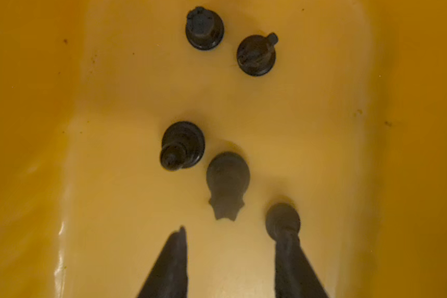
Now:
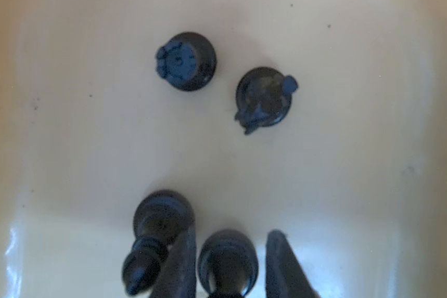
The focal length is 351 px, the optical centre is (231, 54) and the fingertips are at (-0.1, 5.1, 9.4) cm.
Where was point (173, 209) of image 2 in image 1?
[192, 131]
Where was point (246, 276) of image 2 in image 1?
[241, 177]
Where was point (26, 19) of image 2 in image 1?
out of view
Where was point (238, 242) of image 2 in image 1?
[234, 157]
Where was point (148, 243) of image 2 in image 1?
[179, 142]
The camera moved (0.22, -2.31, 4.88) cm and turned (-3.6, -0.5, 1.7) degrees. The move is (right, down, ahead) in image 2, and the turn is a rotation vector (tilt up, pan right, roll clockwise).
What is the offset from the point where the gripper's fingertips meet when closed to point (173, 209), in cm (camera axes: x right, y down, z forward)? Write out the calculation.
In image 1: (192, 131)
Lens distortion: small
Without the rotation = (192, 131) rotated by (3.6, 0.5, -1.7) degrees = (197, 109)
Disparity in y = 109 − 209 = -100 px
Pixels from centre = 109 − 54 = 55 px
Depth = (focal length × move down − pixels from centre × move ahead) / disparity = (351 × (-2.31) − 55 × 4.88) / (-100) = (-810.81 − 268.4) / (-100) = -1079.21 / (-100) = 10.8 cm
Right of the camera ≈ -1.8 cm
Down from the camera ≈ 4.5 cm
From the fingertips = (right, down, depth) − fingertips = (-1.8, 4.5, 10.8) − (-0.1, 5.1, 9.4) = (-1.7, -0.6, 1.4) cm
Between the fingers? no
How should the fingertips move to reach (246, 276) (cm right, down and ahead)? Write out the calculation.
In image 1: (241, 177)
Lens distortion: small
Without the rotation = (241, 177) rotated by (3.6, 0.5, -1.7) degrees = (247, 152)
Disparity in y = 152 − 276 = -124 px
Pixels from centre = 152 − 54 = 98 px
Depth = (focal length × move down − pixels from centre × move ahead) / disparity = (351 × (-2.31) − 98 × 4.88) / (-124) = (-810.81 − 478.24) / (-124) = -1289.05 / (-124) = 10.4 cm
Right of the camera ≈ 0.4 cm
Down from the camera ≈ 6.2 cm
From the fingertips = (right, down, depth) − fingertips = (0.4, 6.2, 10.4) − (-0.1, 5.1, 9.4) = (0.5, 1.1, 1.0) cm
Between the fingers? maybe
